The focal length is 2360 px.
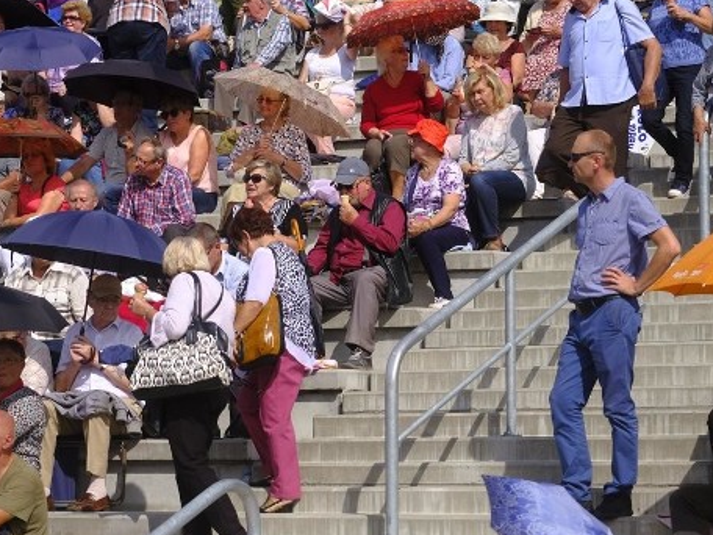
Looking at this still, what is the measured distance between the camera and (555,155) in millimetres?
15246

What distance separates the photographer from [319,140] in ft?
57.9

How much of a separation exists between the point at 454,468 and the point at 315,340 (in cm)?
134

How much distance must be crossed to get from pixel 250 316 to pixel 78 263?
168 centimetres

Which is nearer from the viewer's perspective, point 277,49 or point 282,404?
point 282,404

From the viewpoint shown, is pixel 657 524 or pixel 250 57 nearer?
pixel 657 524

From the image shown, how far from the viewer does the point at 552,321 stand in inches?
560

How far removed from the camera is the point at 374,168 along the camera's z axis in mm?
16172

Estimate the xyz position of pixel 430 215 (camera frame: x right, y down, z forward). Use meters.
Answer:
(0.48, -0.34, 15.17)

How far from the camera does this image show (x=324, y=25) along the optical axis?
1894cm

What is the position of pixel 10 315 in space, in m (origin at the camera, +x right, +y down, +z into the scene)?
(-1.95, 0.27, 13.19)

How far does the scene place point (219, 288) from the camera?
12.6 meters

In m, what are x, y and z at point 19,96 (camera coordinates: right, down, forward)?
(-2.64, -1.34, 18.33)

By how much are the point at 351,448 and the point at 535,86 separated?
5.51 metres

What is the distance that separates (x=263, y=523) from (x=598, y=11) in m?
4.50

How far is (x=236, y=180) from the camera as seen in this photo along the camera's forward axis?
1585 cm

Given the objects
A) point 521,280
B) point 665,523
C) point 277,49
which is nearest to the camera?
point 665,523

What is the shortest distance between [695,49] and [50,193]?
4.63m

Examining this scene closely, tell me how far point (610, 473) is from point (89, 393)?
2960 millimetres

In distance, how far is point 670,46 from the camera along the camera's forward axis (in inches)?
657

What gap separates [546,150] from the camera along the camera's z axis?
606 inches

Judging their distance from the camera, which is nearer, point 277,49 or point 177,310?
point 177,310

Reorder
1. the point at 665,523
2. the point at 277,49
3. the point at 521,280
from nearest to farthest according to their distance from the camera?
1. the point at 665,523
2. the point at 521,280
3. the point at 277,49
